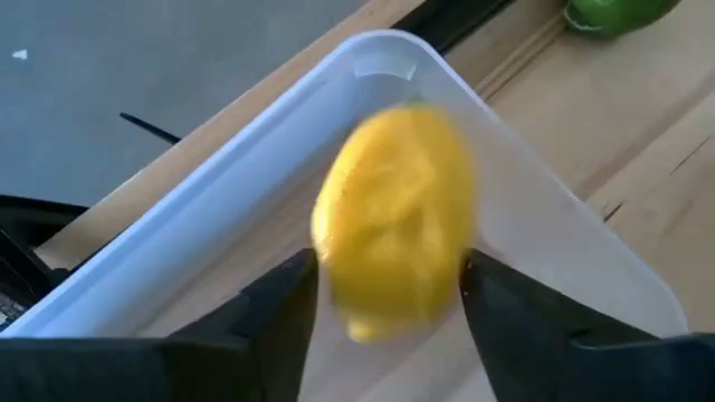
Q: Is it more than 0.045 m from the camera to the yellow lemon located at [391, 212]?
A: Yep.
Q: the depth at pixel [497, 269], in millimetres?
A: Along the camera's viewing axis, pixel [497, 269] is 89 mm out.
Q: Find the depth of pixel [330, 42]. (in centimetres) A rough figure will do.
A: Pixel [330, 42] appears at a camera distance of 17 cm.
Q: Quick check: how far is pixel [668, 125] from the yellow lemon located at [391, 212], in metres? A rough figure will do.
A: The yellow lemon located at [391, 212] lies at a distance from pixel [668, 125] of about 0.16 m.
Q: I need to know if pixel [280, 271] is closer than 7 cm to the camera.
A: Nope.
